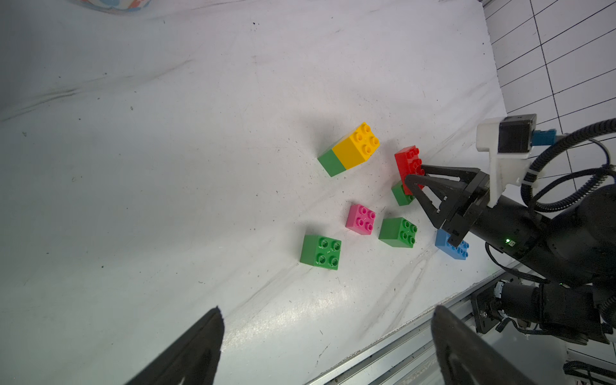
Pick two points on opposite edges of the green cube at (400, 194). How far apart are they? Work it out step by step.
Physical span ≈ 3.7 cm
Edge pixels: (394, 185), (408, 204)
Apparent span = √((408 − 394)² + (204 − 185)²) = 24 px
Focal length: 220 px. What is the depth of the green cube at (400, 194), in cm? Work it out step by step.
Distance from the camera = focal length × physical span ÷ apparent span = 220 × 3.7 ÷ 24 = 33.9 cm
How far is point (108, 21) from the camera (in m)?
0.206
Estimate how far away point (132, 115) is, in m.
0.205
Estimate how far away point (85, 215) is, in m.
0.180
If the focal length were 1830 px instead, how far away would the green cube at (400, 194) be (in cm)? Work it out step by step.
Distance from the camera = focal length × physical span ÷ apparent span = 1830 × 3.7 ÷ 24 = 282.1 cm
